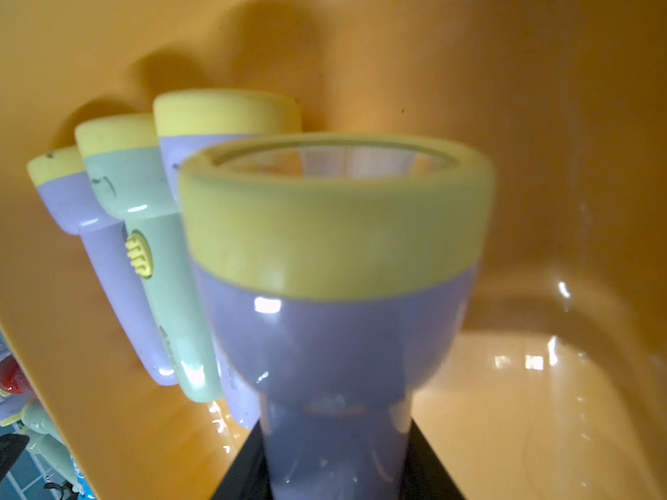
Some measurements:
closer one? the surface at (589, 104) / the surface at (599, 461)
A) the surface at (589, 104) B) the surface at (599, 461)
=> A
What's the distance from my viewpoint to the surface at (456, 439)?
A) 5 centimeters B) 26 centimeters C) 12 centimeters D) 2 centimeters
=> C
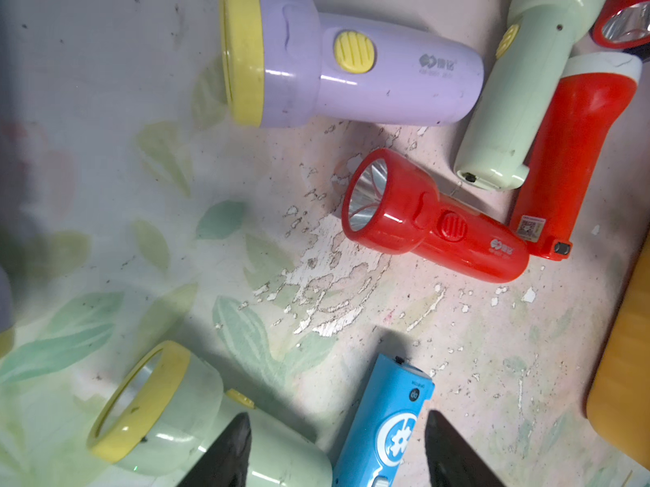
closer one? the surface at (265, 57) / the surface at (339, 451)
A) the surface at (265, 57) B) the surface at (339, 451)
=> A
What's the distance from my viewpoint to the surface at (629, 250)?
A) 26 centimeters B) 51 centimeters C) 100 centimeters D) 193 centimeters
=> A
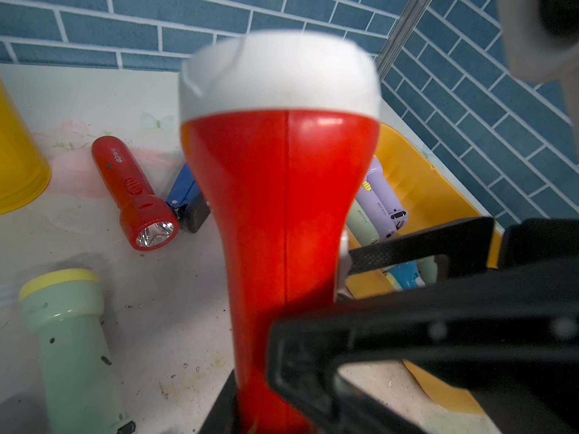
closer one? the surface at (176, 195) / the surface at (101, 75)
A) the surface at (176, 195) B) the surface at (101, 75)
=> A
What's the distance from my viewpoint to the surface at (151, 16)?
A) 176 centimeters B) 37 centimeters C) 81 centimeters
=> B
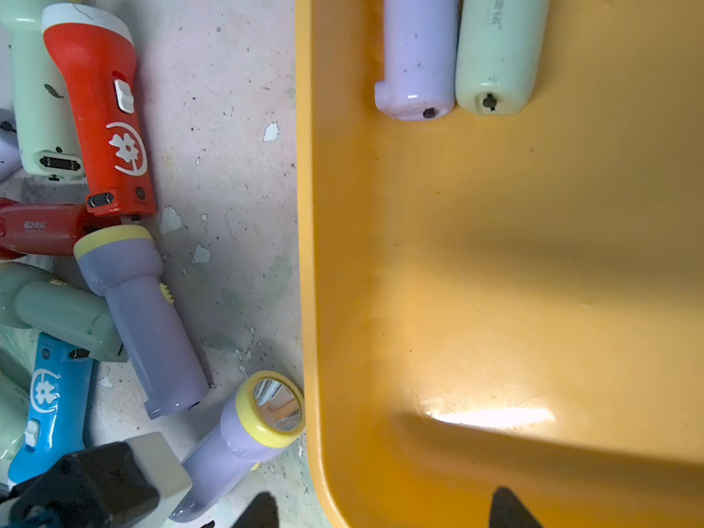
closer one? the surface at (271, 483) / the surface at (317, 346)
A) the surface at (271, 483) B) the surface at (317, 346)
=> B
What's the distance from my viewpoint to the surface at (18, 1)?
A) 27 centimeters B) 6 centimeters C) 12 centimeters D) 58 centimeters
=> A
